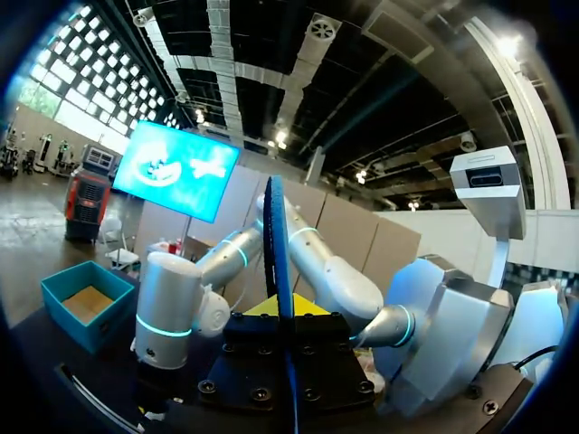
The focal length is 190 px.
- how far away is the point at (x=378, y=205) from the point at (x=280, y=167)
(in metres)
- I get 5.16 metres.
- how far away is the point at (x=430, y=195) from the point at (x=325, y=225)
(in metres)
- I get 7.73 metres.
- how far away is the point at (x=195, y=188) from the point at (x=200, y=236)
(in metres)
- I get 0.96 metres.
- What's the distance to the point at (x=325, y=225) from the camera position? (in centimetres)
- Approximately 223 centimetres.
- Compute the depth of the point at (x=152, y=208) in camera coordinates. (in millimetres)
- Depth: 2140 millimetres.
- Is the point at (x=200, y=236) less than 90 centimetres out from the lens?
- no
